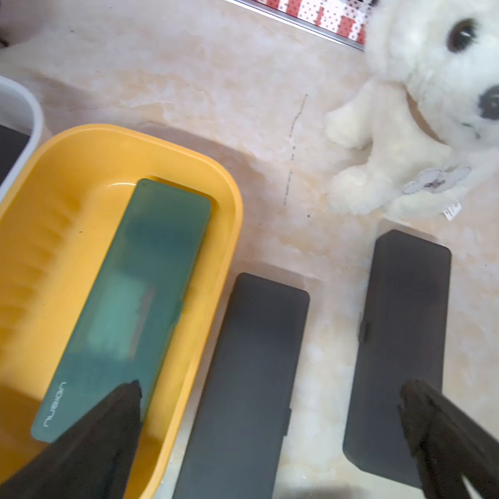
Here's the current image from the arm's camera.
In the camera image, with column numbers increasing rightward, does the plush dog seen at (x=471, y=86) have a larger or smaller column number than the gripper?
Larger.

If I pad the canvas so the yellow bin seen at (x=79, y=241) ends up centred, which side needs the extra padding, left or right?
Left.

